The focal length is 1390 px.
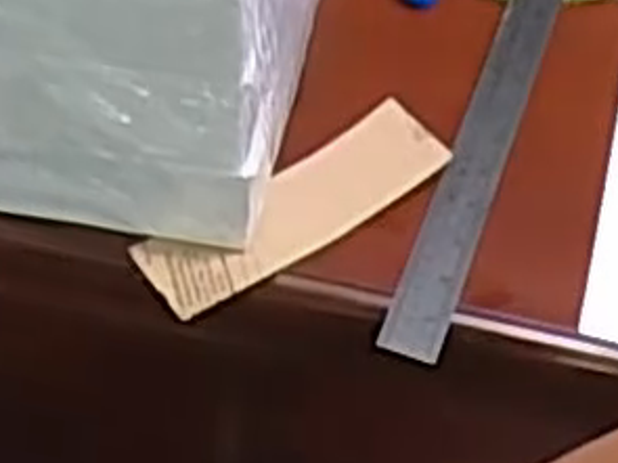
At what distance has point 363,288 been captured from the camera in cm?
66.8

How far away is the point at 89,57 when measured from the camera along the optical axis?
58.2 centimetres

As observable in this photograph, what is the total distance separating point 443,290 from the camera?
662mm

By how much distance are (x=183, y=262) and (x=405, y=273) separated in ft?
0.345

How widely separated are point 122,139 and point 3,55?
0.211 feet

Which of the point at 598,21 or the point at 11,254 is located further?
the point at 598,21

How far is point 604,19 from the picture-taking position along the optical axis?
0.809m

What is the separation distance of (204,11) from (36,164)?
0.132 meters

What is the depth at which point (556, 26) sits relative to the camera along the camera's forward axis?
79.0cm

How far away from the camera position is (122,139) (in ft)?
2.019

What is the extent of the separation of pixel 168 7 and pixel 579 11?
32.8 centimetres

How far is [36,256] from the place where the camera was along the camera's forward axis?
2.263 ft

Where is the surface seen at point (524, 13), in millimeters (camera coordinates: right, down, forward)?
(122, -123, 782)

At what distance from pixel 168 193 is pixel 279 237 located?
0.215ft

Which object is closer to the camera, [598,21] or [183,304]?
[183,304]

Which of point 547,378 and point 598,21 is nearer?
point 547,378

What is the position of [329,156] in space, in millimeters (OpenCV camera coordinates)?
(11, -38, 706)

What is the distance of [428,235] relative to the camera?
67.4 cm

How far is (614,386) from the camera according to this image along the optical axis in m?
0.672

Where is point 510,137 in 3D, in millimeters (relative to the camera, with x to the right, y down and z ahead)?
(108, -50, 742)

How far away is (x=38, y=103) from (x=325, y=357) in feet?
0.639
